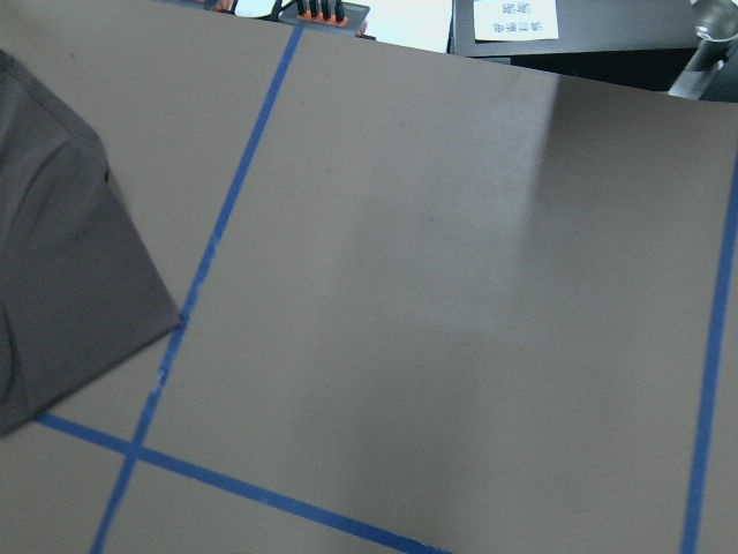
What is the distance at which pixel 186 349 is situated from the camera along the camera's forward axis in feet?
1.429

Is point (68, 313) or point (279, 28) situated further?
point (279, 28)

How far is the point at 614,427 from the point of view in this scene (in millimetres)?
386

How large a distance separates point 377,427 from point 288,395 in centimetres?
7.4

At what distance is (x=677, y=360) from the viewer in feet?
1.294

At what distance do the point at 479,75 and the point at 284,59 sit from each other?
183mm

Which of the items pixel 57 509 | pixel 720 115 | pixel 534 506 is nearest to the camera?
pixel 534 506

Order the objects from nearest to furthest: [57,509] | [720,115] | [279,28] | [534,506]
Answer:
[534,506] < [57,509] < [720,115] < [279,28]

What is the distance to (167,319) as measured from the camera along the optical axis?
1.458ft

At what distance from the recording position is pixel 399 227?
447 millimetres

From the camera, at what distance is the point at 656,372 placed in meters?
0.394

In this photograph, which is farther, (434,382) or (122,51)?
(122,51)

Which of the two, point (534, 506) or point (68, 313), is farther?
point (68, 313)

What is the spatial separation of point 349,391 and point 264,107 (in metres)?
0.271

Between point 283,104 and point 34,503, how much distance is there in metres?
0.389

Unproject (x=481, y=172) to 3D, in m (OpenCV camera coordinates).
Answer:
(0.094, -0.087, 0.453)

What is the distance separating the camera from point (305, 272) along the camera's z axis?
44.4cm

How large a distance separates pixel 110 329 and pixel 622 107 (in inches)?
18.63

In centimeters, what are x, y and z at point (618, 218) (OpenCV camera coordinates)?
(20.0, -4.6, 42.9)

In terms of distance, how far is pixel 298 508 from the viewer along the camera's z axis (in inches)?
15.45

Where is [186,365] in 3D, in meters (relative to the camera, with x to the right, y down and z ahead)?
(-0.149, 0.073, 0.432)

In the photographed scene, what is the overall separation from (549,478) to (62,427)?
1.242 ft

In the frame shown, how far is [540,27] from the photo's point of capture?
0.529 meters
